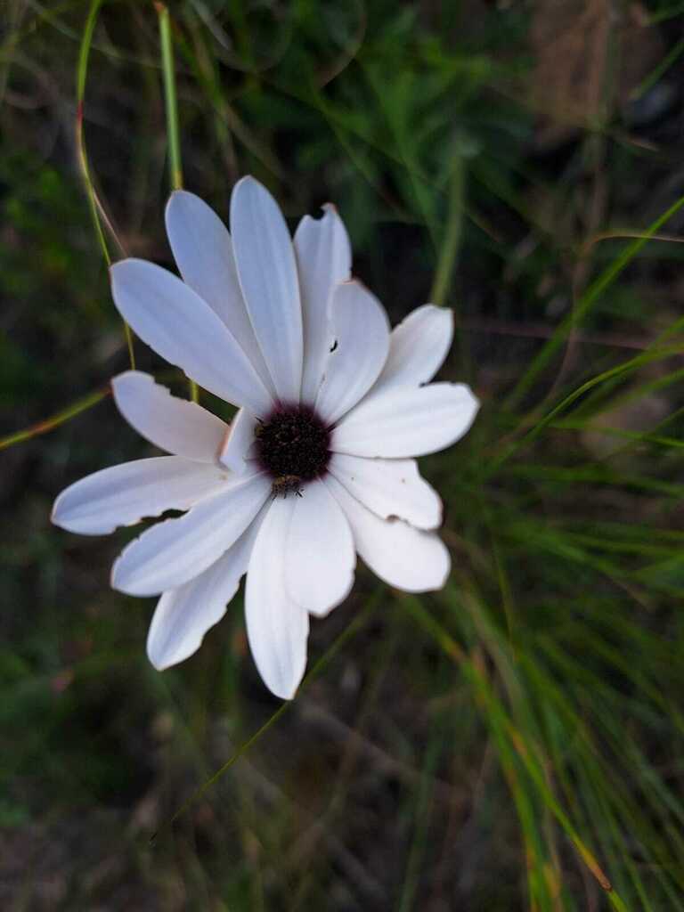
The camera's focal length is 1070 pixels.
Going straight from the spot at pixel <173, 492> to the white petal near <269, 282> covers 3.0 centimetres.
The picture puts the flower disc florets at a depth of 14.5 centimetres.
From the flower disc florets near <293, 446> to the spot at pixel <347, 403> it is 1.0 centimetres.
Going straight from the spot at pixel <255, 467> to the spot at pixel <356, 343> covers 2.4 centimetres.
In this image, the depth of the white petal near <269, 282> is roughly 13.7 centimetres.
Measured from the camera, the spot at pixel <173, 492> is 13.7 centimetres away.
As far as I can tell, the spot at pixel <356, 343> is 13.2 centimetres from the camera.
